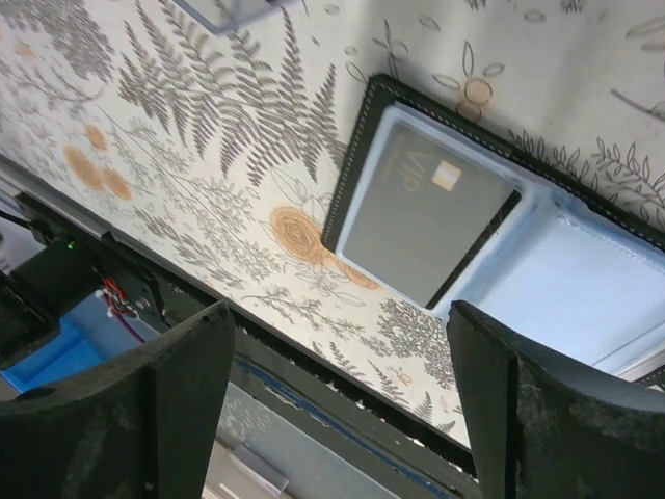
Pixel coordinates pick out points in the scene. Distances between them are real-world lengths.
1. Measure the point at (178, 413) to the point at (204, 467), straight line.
0.027 metres
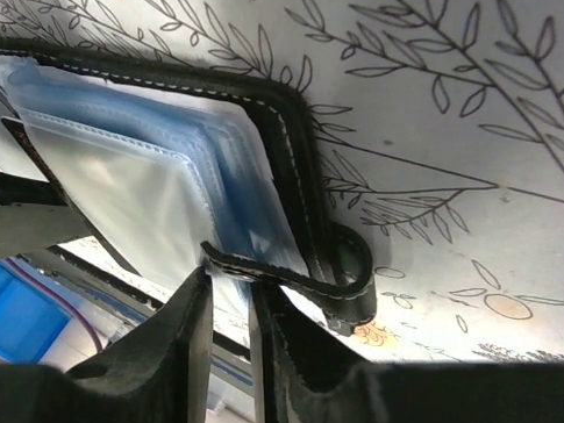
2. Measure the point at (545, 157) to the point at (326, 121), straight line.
0.033 metres
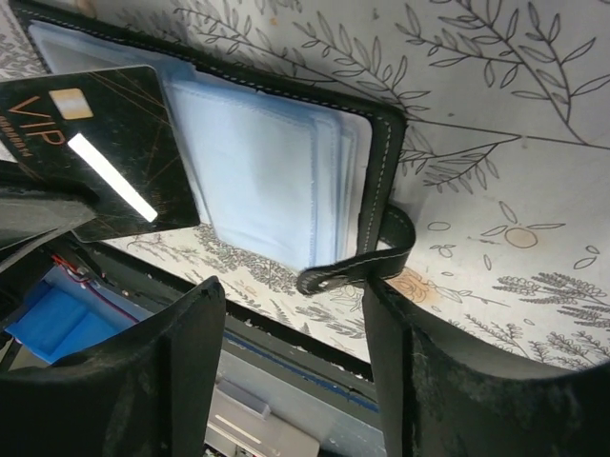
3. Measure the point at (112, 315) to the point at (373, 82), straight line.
0.755 metres
